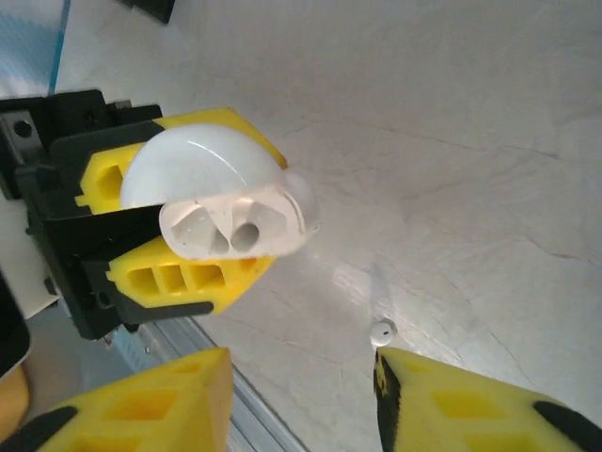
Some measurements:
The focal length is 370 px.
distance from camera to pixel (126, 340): 18 inches
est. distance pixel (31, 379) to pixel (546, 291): 32 inches
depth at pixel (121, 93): 18 inches
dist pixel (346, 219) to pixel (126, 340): 14 inches
